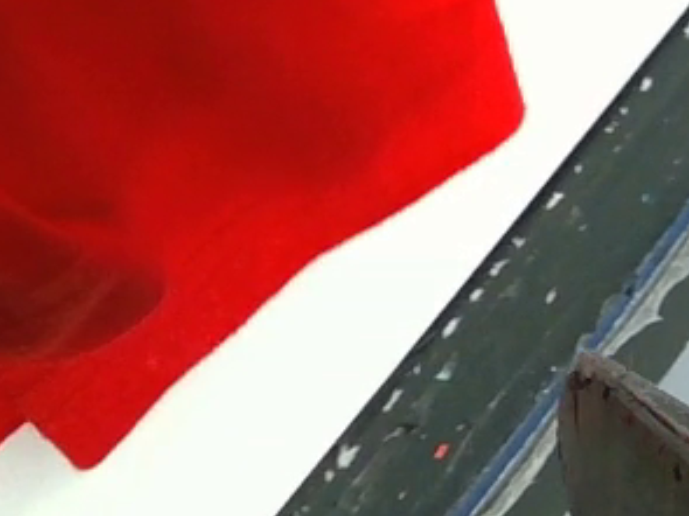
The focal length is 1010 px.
Of the surface at (451, 243) and the black rail at pixel (531, 358), the shallower in depth is the surface at (451, 243).
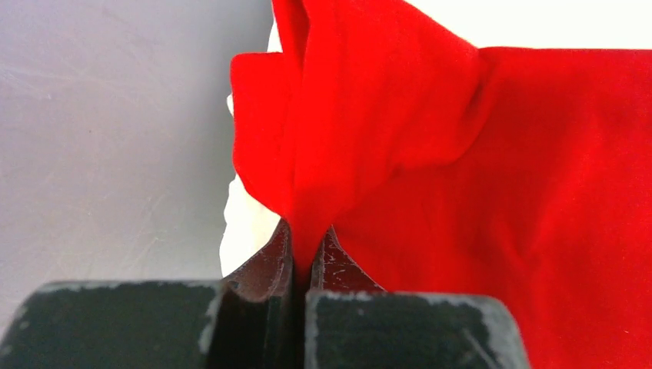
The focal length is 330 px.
Of the red t-shirt at pixel (500, 192) and the surface at (336, 344), the shallower in depth is the surface at (336, 344).
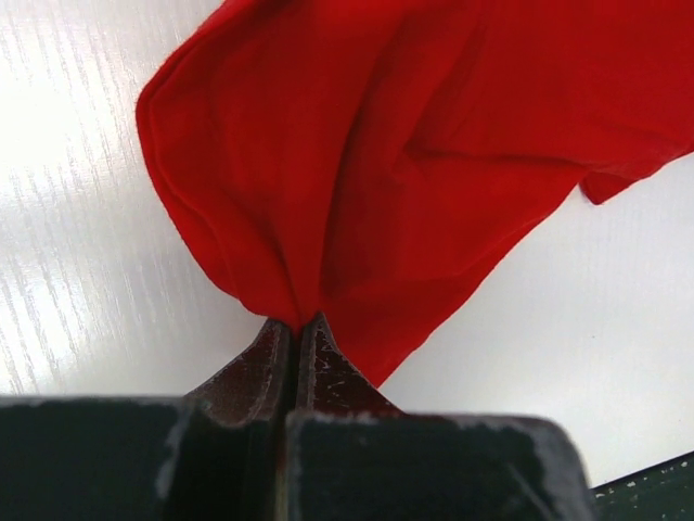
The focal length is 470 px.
Of the surface at (73, 68) and the cloth at pixel (406, 153), the shallower in depth is the surface at (73, 68).
